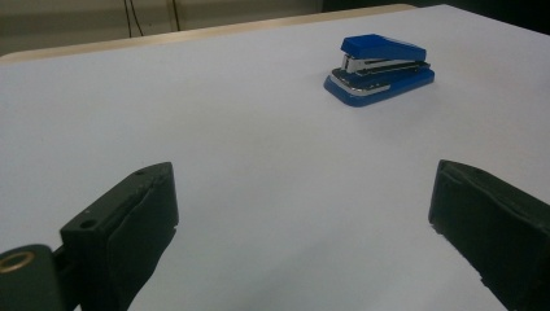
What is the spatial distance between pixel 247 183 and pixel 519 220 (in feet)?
0.515

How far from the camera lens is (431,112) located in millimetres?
284

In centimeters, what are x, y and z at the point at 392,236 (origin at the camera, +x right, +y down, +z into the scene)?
(7.4, 5.1, 17.5)

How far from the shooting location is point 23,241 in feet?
0.521

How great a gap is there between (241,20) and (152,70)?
1.398 m

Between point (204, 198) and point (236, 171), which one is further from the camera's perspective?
point (236, 171)

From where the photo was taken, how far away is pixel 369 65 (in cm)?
28.8

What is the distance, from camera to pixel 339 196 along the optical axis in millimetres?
196

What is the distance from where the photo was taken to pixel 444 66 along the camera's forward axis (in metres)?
0.367

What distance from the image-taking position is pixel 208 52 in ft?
1.186

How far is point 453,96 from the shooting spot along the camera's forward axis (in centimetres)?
31.0

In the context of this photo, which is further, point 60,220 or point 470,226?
point 60,220

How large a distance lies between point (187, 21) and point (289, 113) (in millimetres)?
1384

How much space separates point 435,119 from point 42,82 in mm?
400

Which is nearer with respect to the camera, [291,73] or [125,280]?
[125,280]

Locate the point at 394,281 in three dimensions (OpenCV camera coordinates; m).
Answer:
(0.067, 0.070, 0.153)

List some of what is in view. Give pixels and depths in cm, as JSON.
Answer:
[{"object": "stapler", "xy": [379, 69], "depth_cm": 29.2}]

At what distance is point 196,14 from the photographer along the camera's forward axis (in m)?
1.414
